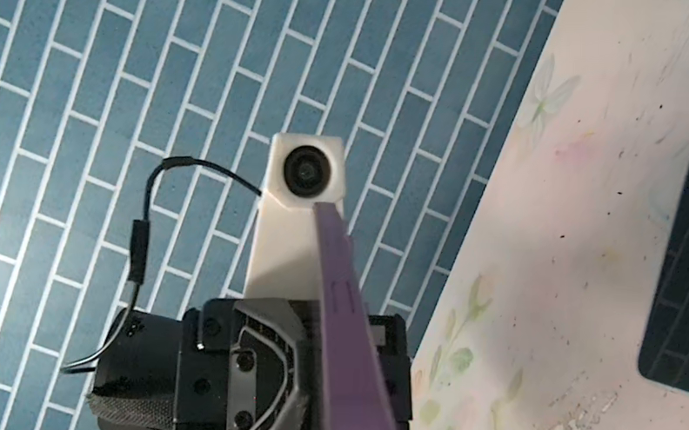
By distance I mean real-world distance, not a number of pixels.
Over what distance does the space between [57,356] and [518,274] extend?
581mm

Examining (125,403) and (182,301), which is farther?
(182,301)

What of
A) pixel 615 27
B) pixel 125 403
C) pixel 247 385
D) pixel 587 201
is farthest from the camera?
pixel 615 27

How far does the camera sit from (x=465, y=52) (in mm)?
746

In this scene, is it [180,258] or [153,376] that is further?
[180,258]

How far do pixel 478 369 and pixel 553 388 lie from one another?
0.131 m

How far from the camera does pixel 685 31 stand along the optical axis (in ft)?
1.470

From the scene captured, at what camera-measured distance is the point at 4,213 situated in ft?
2.352

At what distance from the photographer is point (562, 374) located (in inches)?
17.45

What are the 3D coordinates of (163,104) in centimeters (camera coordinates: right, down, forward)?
(-21.7, -12.4, 71.5)

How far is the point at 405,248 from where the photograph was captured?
78.1 cm

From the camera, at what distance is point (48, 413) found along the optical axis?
2.521 ft

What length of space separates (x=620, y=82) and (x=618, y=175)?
94 millimetres

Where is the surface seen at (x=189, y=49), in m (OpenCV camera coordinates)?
(-0.185, -0.185, 0.707)

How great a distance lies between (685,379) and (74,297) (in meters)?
0.676

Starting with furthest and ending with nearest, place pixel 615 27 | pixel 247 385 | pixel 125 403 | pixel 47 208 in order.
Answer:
1. pixel 47 208
2. pixel 615 27
3. pixel 125 403
4. pixel 247 385

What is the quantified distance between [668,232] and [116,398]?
1.148ft

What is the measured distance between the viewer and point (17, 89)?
694 millimetres

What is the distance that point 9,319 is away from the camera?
0.740 meters

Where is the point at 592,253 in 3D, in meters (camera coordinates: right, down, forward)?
(0.195, 0.029, 0.461)

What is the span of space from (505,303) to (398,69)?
1.039 feet

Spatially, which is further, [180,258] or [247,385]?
[180,258]

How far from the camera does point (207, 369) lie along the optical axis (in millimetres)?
230
